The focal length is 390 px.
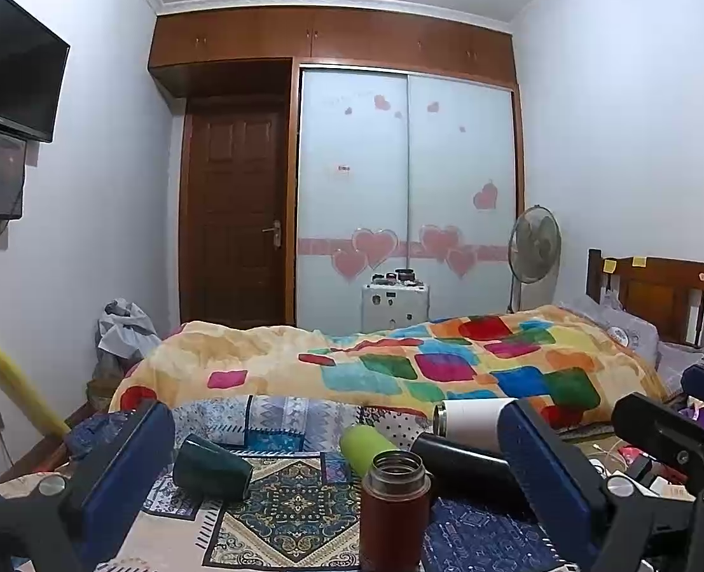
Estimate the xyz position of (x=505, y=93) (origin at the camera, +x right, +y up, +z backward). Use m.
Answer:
(1.101, 1.372, -2.396)

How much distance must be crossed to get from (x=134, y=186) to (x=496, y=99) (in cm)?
250.8

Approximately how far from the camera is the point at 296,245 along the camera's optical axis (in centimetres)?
240.1

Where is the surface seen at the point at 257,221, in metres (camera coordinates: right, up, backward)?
(-0.727, 0.496, -2.925)

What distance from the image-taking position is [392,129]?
7.772 feet

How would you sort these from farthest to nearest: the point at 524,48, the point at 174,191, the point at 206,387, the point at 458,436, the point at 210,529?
the point at 174,191, the point at 524,48, the point at 206,387, the point at 458,436, the point at 210,529

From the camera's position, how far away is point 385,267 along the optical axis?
96.59 inches

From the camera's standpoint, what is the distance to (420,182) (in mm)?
2417

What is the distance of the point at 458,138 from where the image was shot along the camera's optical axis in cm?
240.3

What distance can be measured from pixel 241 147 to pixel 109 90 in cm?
129.7

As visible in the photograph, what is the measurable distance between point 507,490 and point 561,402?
620 mm

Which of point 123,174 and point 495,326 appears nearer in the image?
point 495,326

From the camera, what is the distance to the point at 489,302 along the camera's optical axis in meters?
2.522

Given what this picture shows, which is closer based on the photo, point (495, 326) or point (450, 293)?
point (495, 326)

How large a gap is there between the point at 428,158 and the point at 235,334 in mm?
1823

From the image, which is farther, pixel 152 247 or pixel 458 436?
pixel 152 247

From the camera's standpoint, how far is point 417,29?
7.440 ft

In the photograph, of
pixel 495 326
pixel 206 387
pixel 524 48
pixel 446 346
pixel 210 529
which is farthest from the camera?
pixel 524 48

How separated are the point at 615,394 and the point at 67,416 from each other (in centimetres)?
209.6

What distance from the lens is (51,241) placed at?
4.273ft

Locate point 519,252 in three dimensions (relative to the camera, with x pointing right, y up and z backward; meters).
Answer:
(0.896, 0.178, -1.958)

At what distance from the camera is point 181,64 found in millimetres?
2135

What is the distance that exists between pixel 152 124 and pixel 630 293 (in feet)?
10.039
